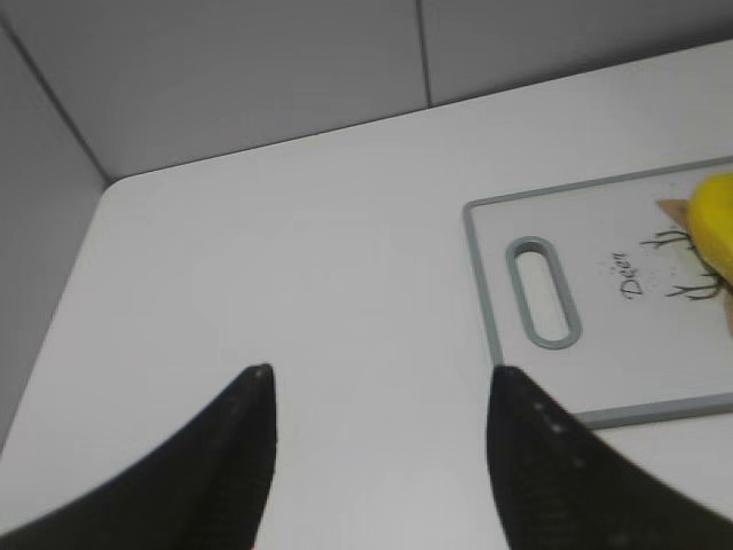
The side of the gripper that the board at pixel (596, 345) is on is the right.
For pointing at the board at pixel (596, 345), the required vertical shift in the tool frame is down.
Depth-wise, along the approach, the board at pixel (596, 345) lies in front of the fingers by 10 inches.
